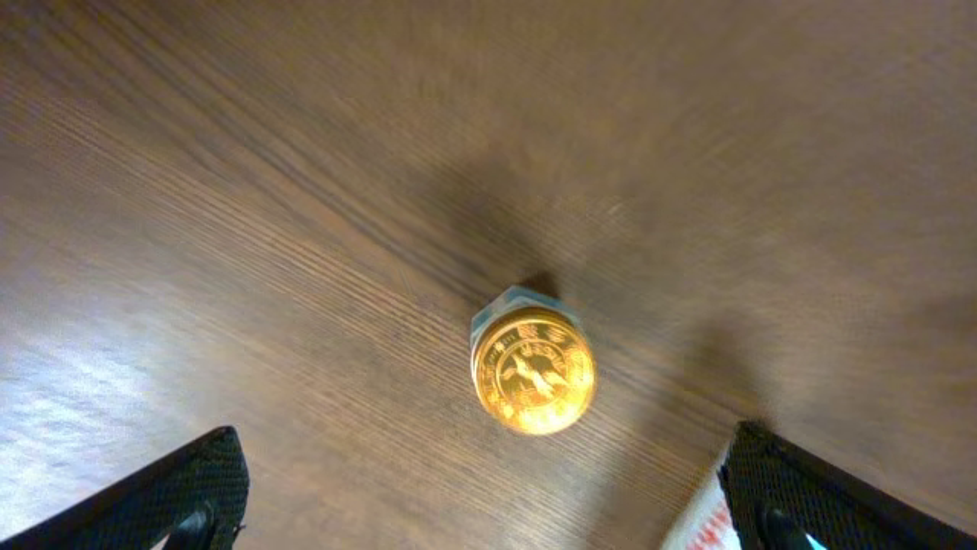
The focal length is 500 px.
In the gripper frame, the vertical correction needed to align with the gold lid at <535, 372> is 2.3 centimeters down.
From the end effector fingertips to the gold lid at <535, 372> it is 6.3 centimeters.
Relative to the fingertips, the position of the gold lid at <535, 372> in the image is higher.
